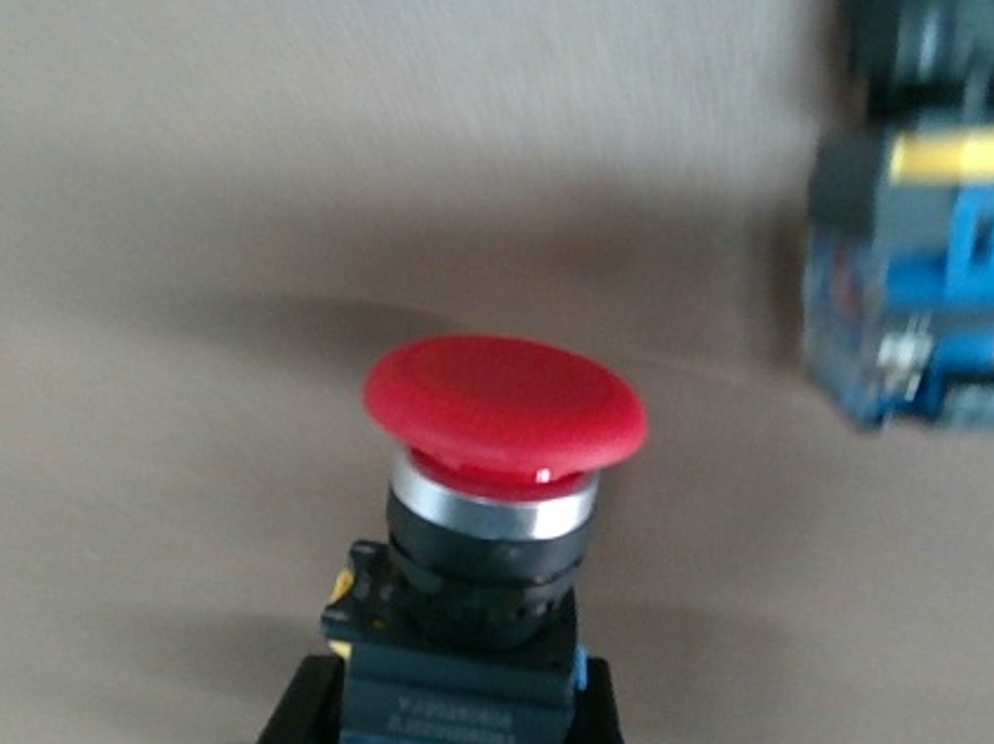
A gripper closing on the red cap needs an opening of about 0.037 m.
In this image, the depth of the red cap is roughly 0.118 m.
